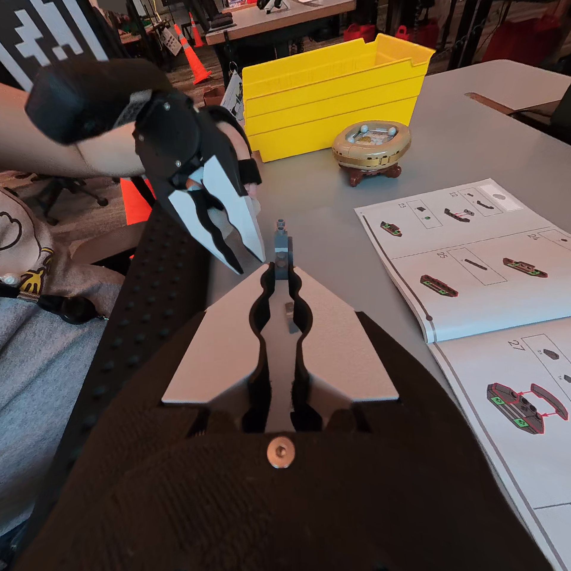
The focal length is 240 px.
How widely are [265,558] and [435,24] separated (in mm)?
4399

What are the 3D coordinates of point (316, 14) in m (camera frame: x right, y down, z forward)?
(0.151, -1.319, 1.166)

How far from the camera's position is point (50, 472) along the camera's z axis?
0.164 metres

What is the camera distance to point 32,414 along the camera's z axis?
0.724ft

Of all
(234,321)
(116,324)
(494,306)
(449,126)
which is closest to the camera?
(234,321)

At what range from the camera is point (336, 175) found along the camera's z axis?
1.229 feet

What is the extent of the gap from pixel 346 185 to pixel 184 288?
26.6 cm

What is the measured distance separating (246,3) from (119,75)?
420.1 centimetres

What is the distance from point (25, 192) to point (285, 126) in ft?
10.348

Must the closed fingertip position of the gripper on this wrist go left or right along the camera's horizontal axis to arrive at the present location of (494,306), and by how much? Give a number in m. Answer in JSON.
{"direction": "right", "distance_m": 0.171}

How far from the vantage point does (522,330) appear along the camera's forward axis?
188mm

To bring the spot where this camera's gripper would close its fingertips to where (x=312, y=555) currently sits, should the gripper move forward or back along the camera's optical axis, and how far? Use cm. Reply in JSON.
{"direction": "back", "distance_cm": 11.5}

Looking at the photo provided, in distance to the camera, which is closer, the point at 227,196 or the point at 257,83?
the point at 227,196

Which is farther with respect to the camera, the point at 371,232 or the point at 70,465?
the point at 371,232

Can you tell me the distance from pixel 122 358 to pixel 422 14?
15.884ft

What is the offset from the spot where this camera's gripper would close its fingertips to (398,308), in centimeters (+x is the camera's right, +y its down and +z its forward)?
(10.5, 3.4, 6.6)

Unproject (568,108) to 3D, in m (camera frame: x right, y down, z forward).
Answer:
(0.396, -0.249, 0.336)

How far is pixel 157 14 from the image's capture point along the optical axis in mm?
4985

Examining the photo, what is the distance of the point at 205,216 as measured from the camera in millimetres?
243

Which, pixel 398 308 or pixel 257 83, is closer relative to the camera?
pixel 398 308

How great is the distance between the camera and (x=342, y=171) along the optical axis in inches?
14.84

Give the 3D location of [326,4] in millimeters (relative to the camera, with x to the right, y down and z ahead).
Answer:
(209, -1416, 1206)

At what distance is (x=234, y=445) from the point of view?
0.051 m

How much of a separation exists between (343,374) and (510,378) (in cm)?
17.8

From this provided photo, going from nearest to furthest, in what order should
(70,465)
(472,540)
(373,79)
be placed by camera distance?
1. (472,540)
2. (70,465)
3. (373,79)

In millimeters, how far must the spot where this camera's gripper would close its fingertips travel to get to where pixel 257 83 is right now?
535

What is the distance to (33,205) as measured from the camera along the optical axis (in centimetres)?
206.5
